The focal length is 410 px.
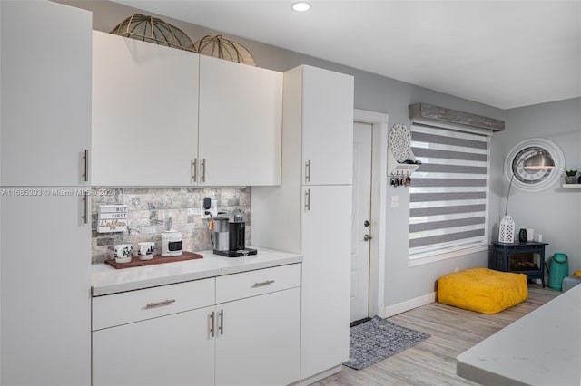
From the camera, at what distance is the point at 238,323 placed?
2.49 meters

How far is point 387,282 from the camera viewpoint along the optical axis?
436 centimetres

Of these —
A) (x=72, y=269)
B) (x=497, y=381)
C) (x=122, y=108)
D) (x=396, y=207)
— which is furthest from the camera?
(x=396, y=207)

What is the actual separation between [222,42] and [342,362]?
2504 millimetres

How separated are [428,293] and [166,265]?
348cm

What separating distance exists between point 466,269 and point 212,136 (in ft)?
14.0

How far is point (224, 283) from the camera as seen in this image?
2.43m

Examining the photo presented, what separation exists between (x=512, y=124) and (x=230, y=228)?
5.04m

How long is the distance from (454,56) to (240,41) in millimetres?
1866

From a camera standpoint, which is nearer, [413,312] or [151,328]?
[151,328]

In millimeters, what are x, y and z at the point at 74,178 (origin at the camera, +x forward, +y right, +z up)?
(1930, -1007, 70)

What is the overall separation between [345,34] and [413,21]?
50 centimetres

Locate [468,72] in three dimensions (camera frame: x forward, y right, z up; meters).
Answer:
(4.12, 1.78, 1.20)

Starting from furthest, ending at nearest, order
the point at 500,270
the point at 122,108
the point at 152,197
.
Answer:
the point at 500,270 → the point at 152,197 → the point at 122,108

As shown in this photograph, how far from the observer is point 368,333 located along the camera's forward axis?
3863 millimetres

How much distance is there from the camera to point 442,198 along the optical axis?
5.16 metres

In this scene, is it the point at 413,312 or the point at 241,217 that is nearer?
the point at 241,217

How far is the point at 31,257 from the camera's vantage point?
5.99ft

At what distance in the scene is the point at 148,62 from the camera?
7.75 ft

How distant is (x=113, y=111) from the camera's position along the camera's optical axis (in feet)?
7.36

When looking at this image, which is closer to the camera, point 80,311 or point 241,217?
point 80,311

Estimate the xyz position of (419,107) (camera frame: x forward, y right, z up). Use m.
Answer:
(4.46, 1.40, 0.93)

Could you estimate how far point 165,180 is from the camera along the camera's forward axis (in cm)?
246
